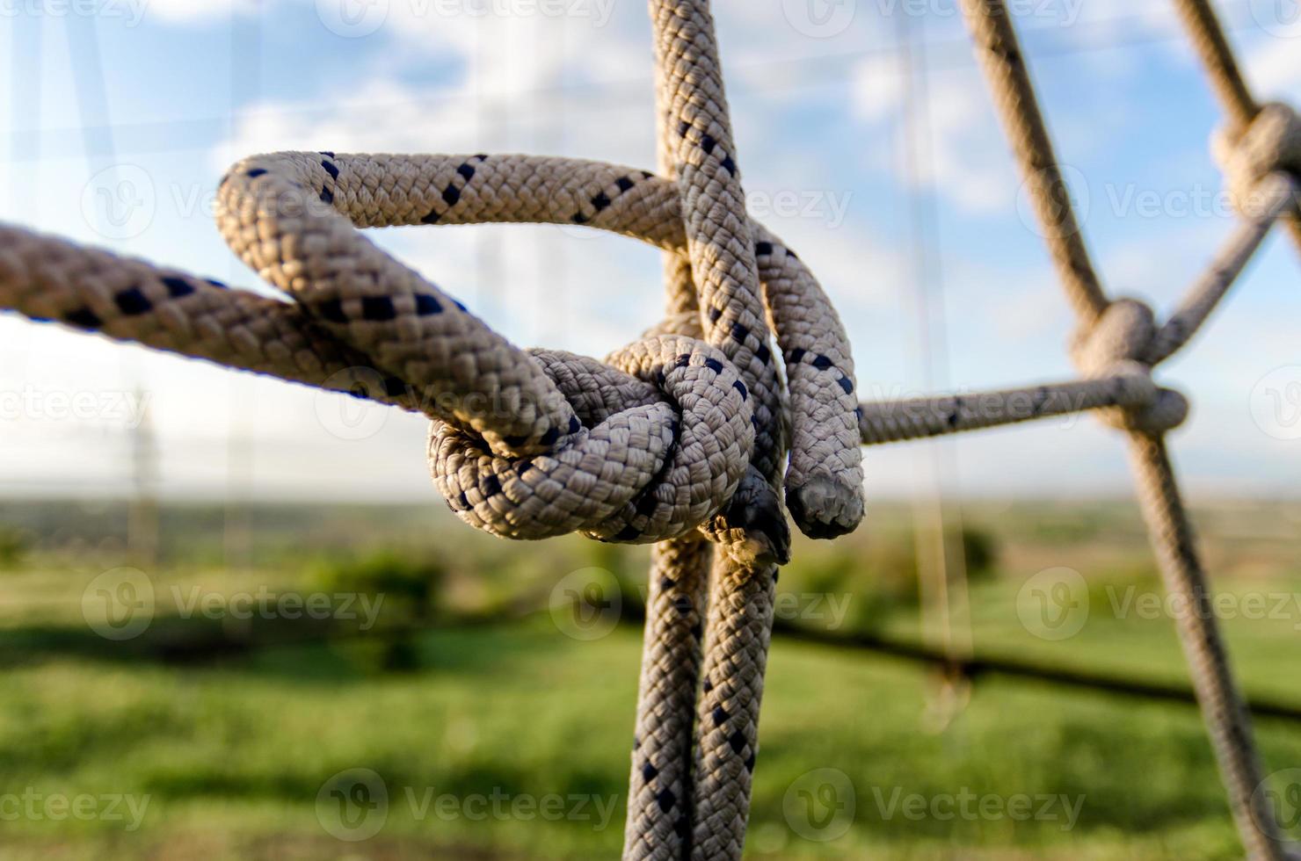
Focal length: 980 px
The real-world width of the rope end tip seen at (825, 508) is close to 1.4 cm.
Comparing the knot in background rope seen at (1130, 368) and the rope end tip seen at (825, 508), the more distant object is the knot in background rope.
